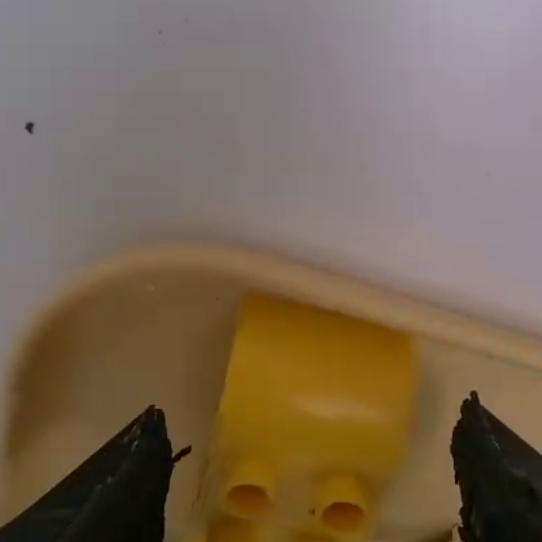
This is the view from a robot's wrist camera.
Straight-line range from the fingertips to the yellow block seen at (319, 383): 1.8 centimeters.
